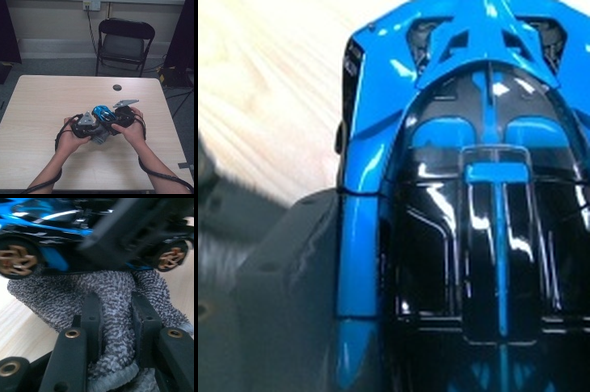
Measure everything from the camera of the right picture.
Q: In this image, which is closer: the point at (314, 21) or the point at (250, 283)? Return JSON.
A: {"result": "point at (250, 283)"}
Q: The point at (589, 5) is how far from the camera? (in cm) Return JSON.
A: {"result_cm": 25.5}
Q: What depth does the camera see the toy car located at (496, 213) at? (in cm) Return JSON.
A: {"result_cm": 7.9}
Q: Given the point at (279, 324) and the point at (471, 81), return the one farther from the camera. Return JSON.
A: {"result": "point at (471, 81)"}
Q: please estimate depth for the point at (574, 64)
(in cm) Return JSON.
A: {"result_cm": 8.7}
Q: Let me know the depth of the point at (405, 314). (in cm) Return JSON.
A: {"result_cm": 8.1}
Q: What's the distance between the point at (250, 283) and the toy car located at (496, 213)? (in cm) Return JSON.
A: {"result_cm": 4.2}
